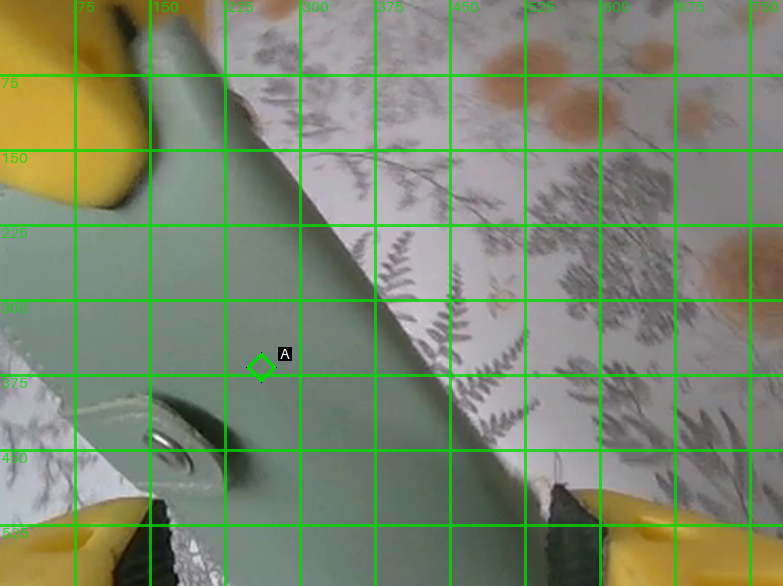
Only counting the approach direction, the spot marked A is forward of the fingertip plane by 3.1 centimetres.
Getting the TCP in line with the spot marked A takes 1.4 centimetres left and 0.1 centimetres up.
